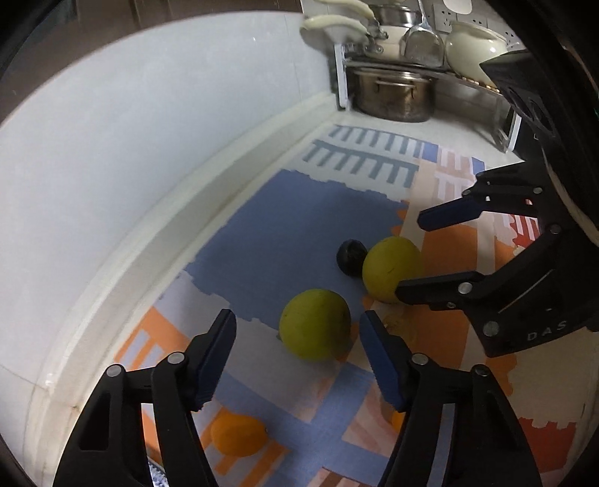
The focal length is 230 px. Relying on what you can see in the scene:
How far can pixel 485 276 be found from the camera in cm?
8.2

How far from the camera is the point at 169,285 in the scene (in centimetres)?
21.1

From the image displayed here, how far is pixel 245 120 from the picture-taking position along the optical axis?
10.69 inches

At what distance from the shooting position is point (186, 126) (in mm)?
202

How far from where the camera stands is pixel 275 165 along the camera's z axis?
315 mm

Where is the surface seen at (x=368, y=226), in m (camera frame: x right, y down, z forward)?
(0.072, -0.029, 0.224)

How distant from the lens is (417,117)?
0.370 m

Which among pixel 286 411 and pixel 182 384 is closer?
pixel 182 384

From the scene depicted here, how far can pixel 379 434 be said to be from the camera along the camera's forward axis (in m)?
0.112

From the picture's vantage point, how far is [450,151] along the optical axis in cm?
29.0

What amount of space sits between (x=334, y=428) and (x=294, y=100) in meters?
0.443

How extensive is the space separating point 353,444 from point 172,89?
34.2 centimetres

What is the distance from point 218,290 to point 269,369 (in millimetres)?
88

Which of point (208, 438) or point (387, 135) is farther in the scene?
point (387, 135)

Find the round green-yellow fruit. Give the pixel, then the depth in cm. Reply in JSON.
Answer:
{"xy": [315, 324], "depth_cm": 12.8}

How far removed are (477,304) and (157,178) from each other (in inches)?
10.95

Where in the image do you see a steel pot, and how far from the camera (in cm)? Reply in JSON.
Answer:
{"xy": [391, 96], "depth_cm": 34.4}

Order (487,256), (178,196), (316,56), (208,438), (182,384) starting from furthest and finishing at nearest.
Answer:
(316,56), (178,196), (487,256), (208,438), (182,384)

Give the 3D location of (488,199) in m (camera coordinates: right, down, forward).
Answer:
(0.134, -0.038, 0.116)
